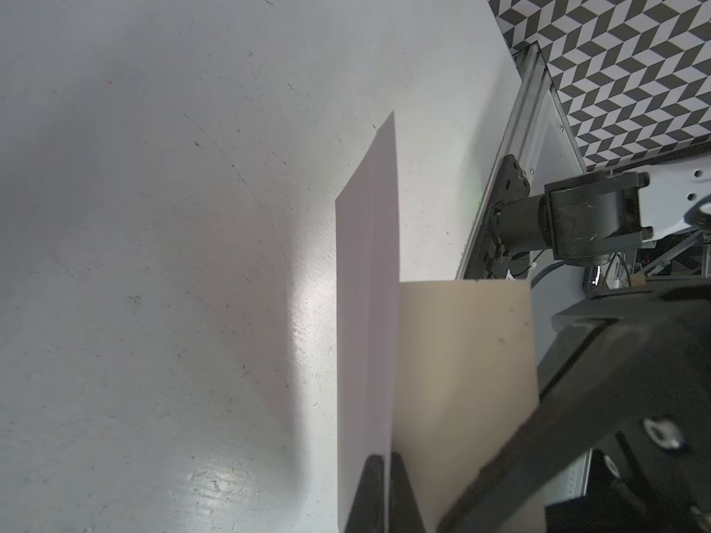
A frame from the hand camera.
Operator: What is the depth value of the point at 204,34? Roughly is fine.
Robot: That's 194 mm.
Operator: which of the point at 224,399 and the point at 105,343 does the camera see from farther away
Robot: Probably the point at 224,399.
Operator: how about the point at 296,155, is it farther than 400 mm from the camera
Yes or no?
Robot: No
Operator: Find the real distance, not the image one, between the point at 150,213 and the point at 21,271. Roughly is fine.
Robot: About 59 mm, straight-line.
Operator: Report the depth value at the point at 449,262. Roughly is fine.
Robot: It's about 356 mm away.
